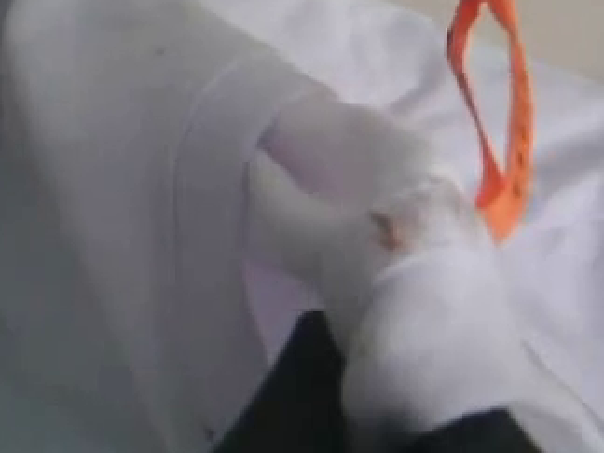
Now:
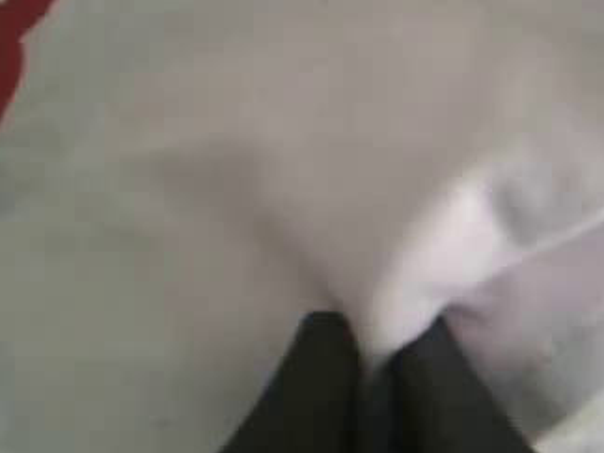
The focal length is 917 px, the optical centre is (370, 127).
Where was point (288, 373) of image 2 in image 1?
on the gripper
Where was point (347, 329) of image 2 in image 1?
on the gripper
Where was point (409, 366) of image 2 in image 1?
on the gripper
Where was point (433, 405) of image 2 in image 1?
on the gripper
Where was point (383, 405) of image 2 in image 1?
on the gripper
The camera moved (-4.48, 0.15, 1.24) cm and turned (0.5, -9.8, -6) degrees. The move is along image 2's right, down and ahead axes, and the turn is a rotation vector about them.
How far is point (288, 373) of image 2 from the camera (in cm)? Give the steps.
Match in image 1: it moves with the camera, so can't triangulate
Depth ≈ 9.9 cm
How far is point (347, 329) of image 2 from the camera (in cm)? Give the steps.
Match in image 1: it moves with the camera, so can't triangulate
Depth ≈ 10.9 cm
